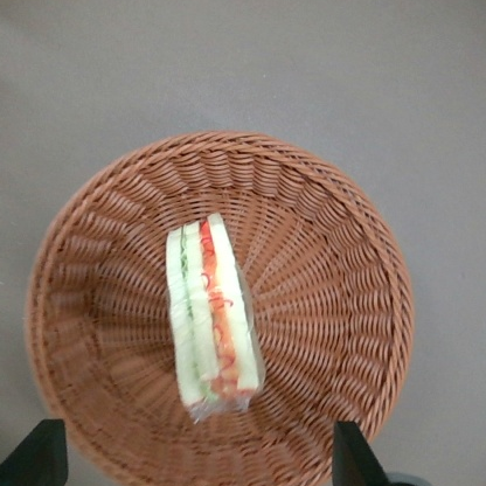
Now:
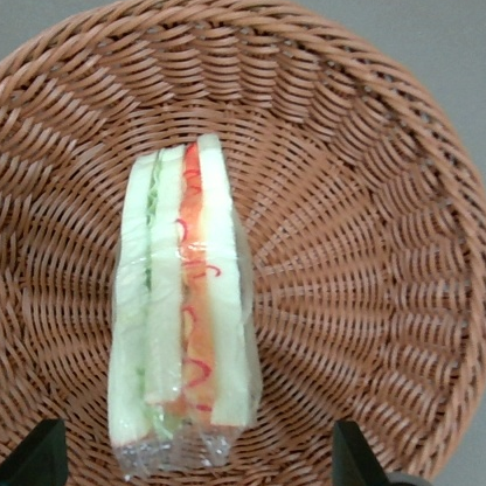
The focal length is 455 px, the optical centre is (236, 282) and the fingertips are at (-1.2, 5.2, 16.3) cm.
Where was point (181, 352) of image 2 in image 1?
[216, 351]
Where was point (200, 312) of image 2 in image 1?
[224, 328]
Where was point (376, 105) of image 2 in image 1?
[318, 187]
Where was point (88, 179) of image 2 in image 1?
[136, 248]
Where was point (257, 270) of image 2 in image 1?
[255, 297]
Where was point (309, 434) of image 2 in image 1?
[302, 406]
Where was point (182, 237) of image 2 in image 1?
[207, 284]
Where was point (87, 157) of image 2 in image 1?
[133, 233]
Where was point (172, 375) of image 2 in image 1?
[213, 364]
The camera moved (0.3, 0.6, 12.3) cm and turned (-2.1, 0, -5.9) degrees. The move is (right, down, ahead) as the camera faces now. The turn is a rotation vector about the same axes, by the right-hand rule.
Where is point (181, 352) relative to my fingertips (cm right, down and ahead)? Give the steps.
In image 1: (216, 351)
Lens distortion: small
Without the rotation = (216, 351) rotated by (2.1, 0, 5.9) degrees = (210, 332)
Disparity in x = 210 − 181 = 29 px
Pixels from centre = 210 − 236 = -26 px
Depth = (focal length × move right − pixels from centre × move ahead) / disparity = (455 × 0.3 − (-26) × 12.3) / 29 = (136.5 − (-319.8)) / 29 = 456.3 / 29 = 15.7 cm
Right of the camera = (x − centre x) × depth / focal length = (181 − 236) × 15.7 / 455 = -1.9 cm
Down from the camera = (y − centre y) × depth / focal length = (352 − 282) × 15.7 / 455 = 2.4 cm
Offset = (right, down, depth) − fingertips = (-1.9, 2.4, 15.7) − (-1.2, 5.2, 16.3) = (-0.7, -2.8, -0.6) cm
Would closing now pinch that exact spot? no
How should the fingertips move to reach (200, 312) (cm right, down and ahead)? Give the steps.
In image 1: (224, 328)
Lens distortion: small
Without the rotation = (224, 328) rotated by (2.1, 0, 5.9) degrees = (220, 310)
Disparity in x = 220 − 200 = 20 px
Pixels from centre = 220 − 236 = -16 px
Depth = (focal length × move right − pixels from centre × move ahead) / disparity = (455 × 0.3 − (-16) × 12.3) / 20 = (136.5 − (-196.8)) / 20 = 333.3 / 20 = 16.7 cm
Right of the camera = (x − centre x) × depth / focal length = (200 − 236) × 16.7 / 455 = -1.3 cm
Down from the camera = (y − centre y) × depth / focal length = (312 − 282) × 16.7 / 455 = 1.1 cm
Offset = (right, down, depth) − fingertips = (-1.3, 1.1, 16.7) − (-1.2, 5.2, 16.3) = (-0.1, -4.1, 0.4) cm
Would closing now pinch that exact spot? no
